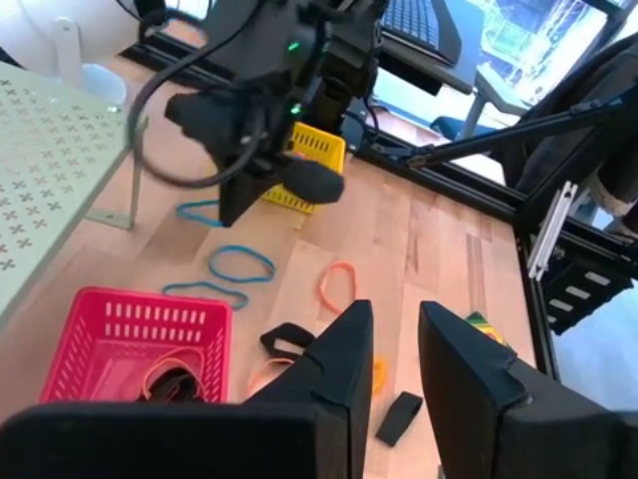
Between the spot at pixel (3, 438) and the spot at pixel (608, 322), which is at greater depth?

spot at pixel (608, 322)

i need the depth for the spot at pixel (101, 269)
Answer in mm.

408

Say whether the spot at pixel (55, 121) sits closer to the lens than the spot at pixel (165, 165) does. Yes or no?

Yes

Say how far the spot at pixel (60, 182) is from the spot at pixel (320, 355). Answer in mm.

275

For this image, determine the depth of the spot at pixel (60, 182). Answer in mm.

286

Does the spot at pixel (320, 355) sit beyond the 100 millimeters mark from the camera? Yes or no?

No

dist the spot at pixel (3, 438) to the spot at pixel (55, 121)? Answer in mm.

337

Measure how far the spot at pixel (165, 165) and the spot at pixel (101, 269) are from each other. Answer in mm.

158

